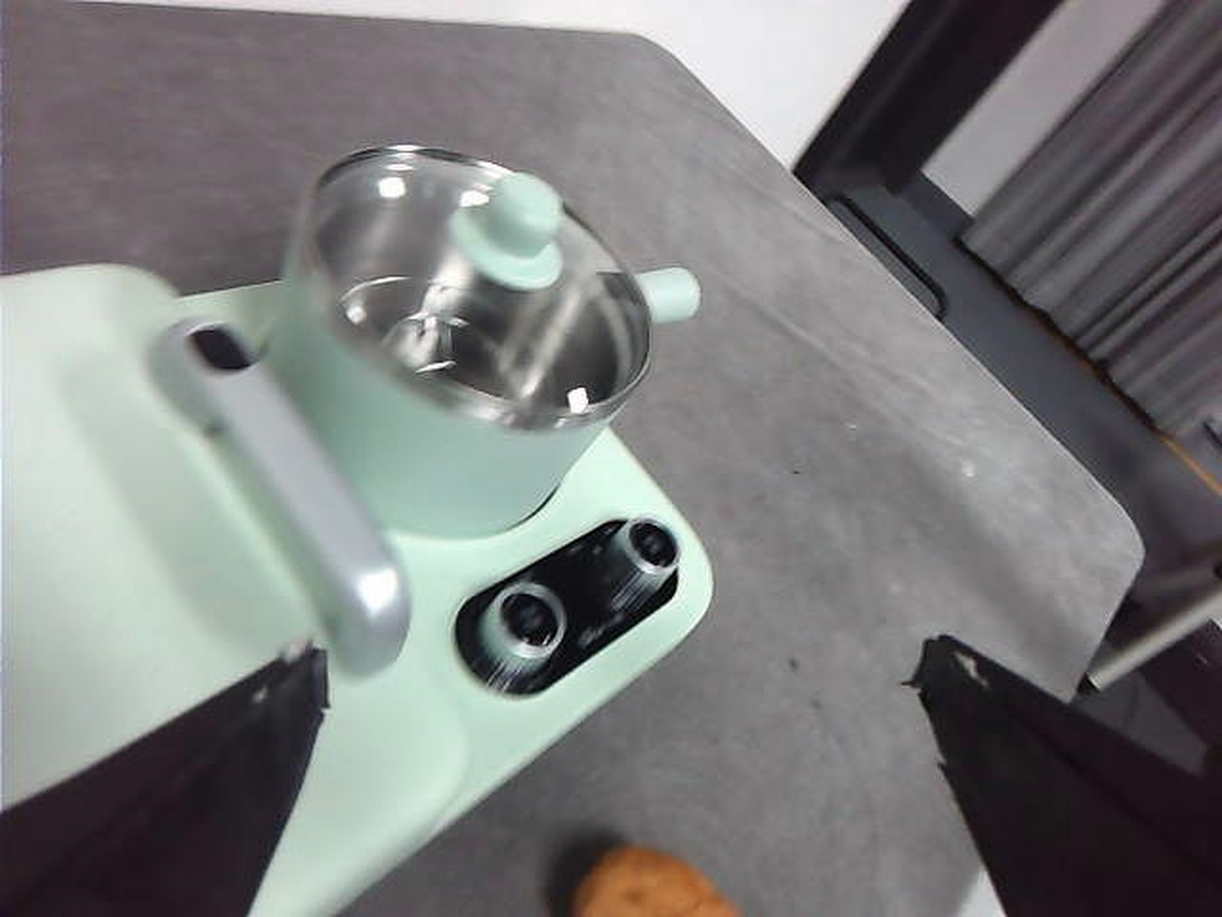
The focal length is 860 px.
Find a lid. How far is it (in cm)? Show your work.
Position in the image: (468, 281)
Endpoints: (302, 228), (648, 344)
Size in pixels = √((648 - 302)² + (344 - 228)²) = 365 px
Real size ≈ 15.3 cm
Distance = focal length · real size / size in pixels = 860 · 15.3 / 365 = 36.0 cm
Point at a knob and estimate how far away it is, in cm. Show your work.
Position in the image: (524, 621)
Endpoints: (491, 658), (554, 594)
Size in pixels = √((554 - 491)² + (658 - 594)²) = 90 px
Real size ≈ 3.8 cm
Distance = focal length · real size / size in pixels = 860 · 3.8 / 90 = 36.3 cm
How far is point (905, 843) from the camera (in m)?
0.480
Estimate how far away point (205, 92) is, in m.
0.585
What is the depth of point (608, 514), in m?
0.446
